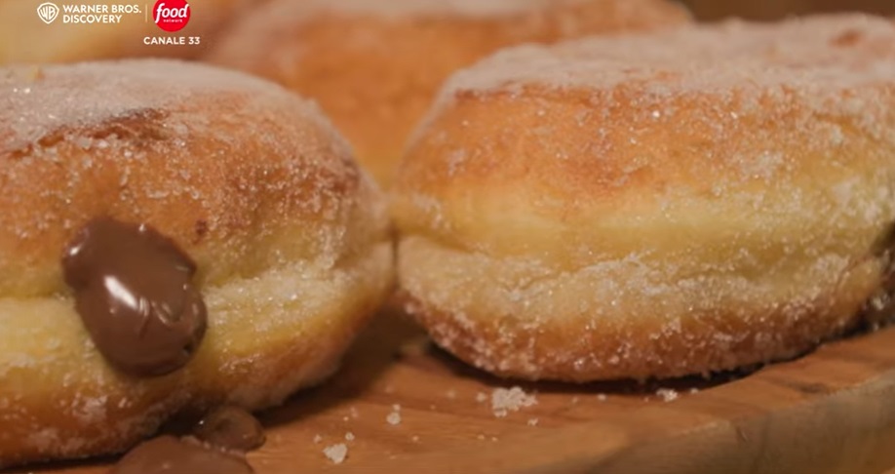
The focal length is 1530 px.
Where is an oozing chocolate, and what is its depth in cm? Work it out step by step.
Pixel: (135, 296)
Edge pixels: (90, 221), (179, 366)
Span in pixels = sqrt((179 - 90)^2 + (366 - 221)^2) = 170 px
Real span: about 2.7 cm
Distance = focal length * real span / span in pixels = 1530 * 2.7 / 170 = 24.3 cm
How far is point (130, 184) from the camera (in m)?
0.249
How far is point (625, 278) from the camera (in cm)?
26.9
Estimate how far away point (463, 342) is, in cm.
28.7
